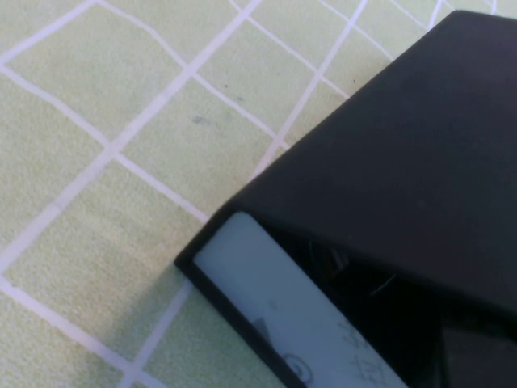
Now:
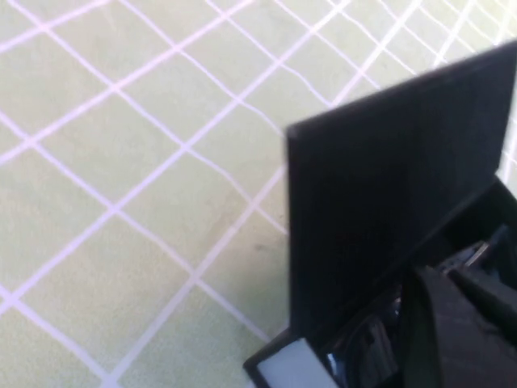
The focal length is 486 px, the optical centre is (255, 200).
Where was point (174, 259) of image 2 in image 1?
[82, 127]
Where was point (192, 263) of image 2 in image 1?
[107, 134]
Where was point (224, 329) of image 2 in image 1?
[154, 212]
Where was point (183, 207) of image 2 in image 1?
[93, 66]
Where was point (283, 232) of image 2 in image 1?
[230, 104]
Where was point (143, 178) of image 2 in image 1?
[35, 27]
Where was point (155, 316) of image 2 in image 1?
[56, 194]
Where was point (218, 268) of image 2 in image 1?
[144, 141]
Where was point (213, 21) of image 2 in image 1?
out of view
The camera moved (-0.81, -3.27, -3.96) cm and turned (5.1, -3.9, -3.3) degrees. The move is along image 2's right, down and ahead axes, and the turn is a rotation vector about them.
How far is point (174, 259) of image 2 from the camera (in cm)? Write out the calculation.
In image 1: (82, 127)
Lens distortion: small
Without the rotation = (82, 127) rotated by (-5.1, 3.9, 3.3) degrees = (123, 163)
Parallax in y = 163 - 259 = -96 px
Pixels from centre = 163 - 200 = -37 px
Depth = (focal length × move down - pixels from centre × move ahead) / parallax = (486 × (-3.27) - (-37) × (-3.96)) / (-96) = (-1589.22 - 146.52) / (-96) = -1735.74 / (-96) = 18.1 cm
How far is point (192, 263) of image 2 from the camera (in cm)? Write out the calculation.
In image 1: (107, 134)
Lens distortion: small
Without the rotation = (107, 134) rotated by (-5.1, 3.9, 3.3) degrees = (146, 171)
Parallax in y = 171 - 263 = -92 px
Pixels from centre = 171 - 200 = -29 px
Depth = (focal length × move down - pixels from centre × move ahead) / parallax = (486 × (-3.27) - (-29) × (-3.96)) / (-92) = (-1589.22 - 114.84) / (-92) = -1704.06 / (-92) = 18.5 cm
